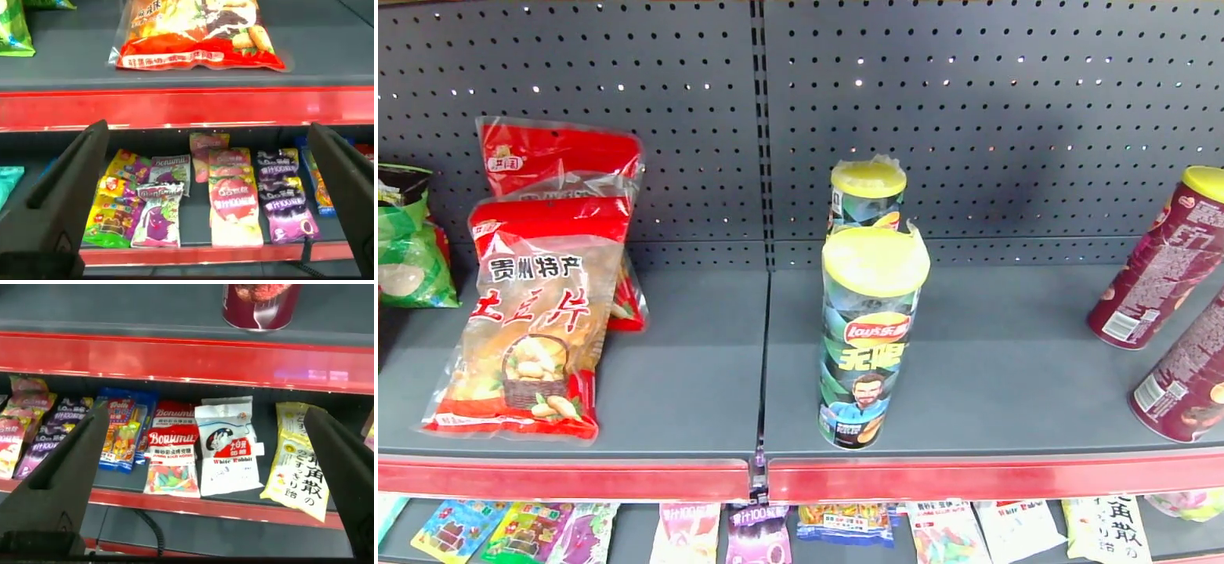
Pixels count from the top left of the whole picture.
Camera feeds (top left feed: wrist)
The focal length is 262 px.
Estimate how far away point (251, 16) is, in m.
0.257
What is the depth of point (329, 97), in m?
0.257
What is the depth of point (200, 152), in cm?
71.5
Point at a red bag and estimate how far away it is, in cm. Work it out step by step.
Position in the image: (198, 31)
Edges: (118, 32), (268, 33)
Size in the image = sqrt((268 - 118)^2 + (33 - 32)^2) = 150 px
Actual size: about 16.0 cm
Depth = focal length * actual size / size in the image = 262 * 16.0 / 150 = 27.9 cm
